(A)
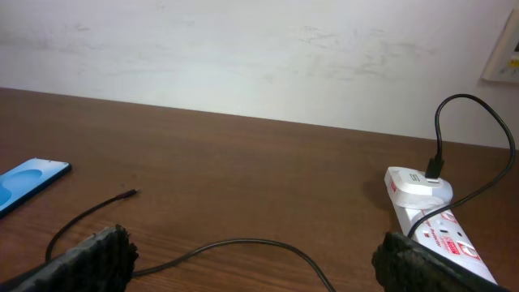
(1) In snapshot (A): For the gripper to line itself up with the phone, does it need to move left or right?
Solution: Left.
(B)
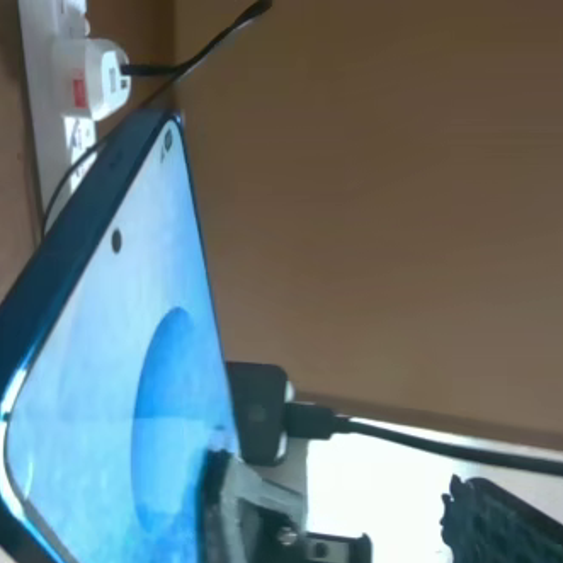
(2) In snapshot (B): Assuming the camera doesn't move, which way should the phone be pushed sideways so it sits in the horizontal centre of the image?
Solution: Right.
